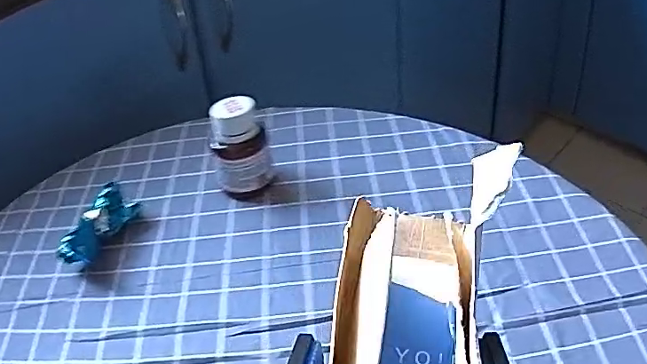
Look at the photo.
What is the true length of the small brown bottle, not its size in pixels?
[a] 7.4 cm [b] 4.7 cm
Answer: a
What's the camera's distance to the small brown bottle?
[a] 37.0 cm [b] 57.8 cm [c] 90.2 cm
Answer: a
